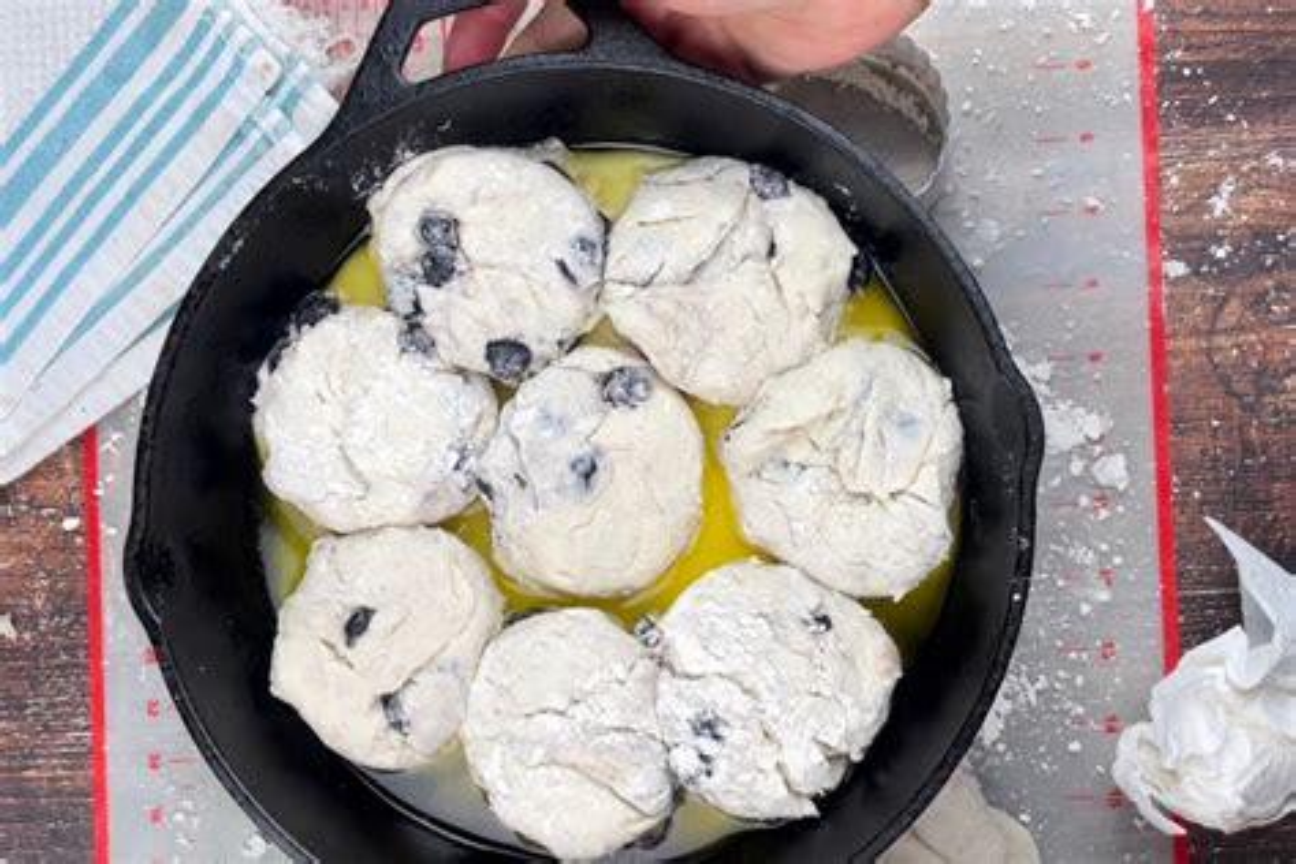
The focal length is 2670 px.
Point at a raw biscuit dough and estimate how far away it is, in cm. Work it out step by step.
Position in the image: (851, 468)
Opposite edges: (843, 343), (859, 594)
Size in the image = √((859 - 843)² + (594 - 343)²) = 252 px
True size ≈ 7.8 cm
Depth = focal length × true size / size in the image = 2670 × 7.8 / 252 = 82.6 cm
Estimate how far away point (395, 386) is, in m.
0.83
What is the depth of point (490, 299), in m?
0.83
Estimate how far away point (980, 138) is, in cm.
94.5
